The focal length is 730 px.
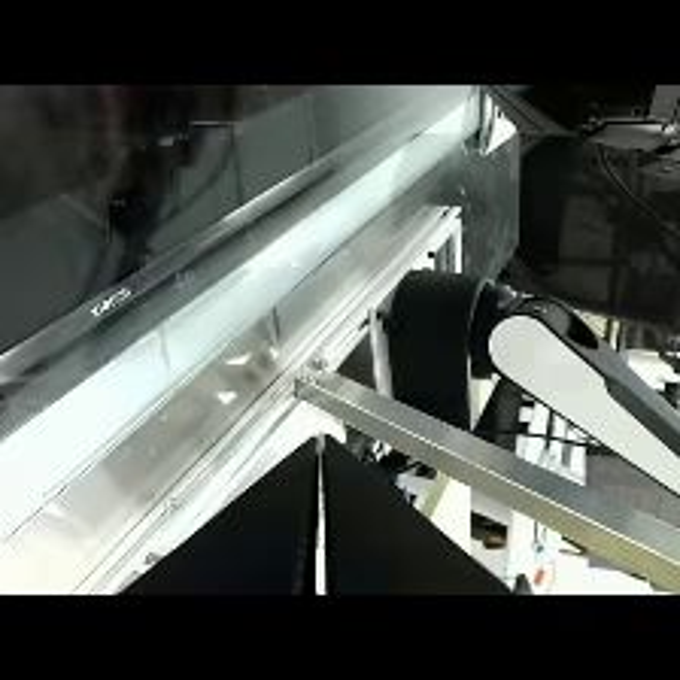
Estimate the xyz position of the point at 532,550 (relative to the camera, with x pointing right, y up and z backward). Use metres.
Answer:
(0.523, -0.484, -1.770)

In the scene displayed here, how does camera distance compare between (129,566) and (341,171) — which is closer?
(129,566)

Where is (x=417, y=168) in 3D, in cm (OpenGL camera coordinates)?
(9.7, 17.8, -70.5)

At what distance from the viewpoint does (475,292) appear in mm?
605

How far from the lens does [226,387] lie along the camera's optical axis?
0.457 meters

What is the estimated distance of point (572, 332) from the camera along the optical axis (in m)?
0.566

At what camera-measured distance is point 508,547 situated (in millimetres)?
1529

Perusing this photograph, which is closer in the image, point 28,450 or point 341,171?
point 28,450

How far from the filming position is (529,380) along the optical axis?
0.584m

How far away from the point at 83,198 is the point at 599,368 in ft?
1.261

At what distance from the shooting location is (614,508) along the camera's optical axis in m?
0.373

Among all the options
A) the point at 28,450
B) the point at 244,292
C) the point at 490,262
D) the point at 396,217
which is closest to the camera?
the point at 28,450

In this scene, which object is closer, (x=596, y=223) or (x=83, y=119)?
(x=83, y=119)

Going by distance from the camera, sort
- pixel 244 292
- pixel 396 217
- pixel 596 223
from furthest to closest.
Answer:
pixel 596 223 → pixel 396 217 → pixel 244 292

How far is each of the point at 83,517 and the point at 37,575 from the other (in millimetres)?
33

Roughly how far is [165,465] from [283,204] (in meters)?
0.201

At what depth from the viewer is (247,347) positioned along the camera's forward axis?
0.474m

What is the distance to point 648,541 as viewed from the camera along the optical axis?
35.1 cm

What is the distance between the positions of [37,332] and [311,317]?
0.252 m

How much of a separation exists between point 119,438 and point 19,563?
73 mm

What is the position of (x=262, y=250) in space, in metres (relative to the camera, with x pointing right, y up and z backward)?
(-0.036, 0.066, -0.477)

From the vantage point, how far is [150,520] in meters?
0.398

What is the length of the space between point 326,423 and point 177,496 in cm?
16.4
